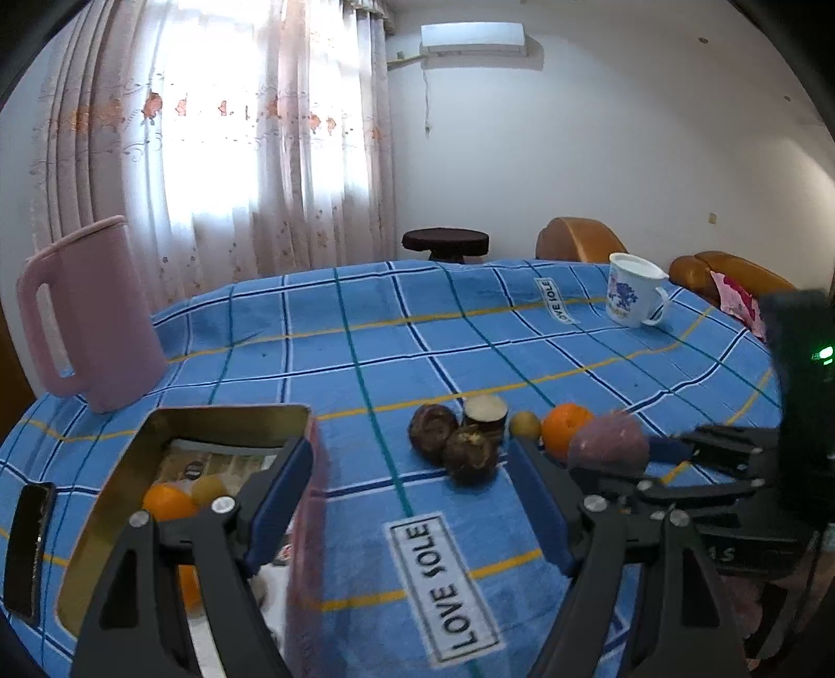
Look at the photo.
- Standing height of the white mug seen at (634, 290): 88 mm
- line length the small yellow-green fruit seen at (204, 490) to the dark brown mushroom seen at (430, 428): 162 mm
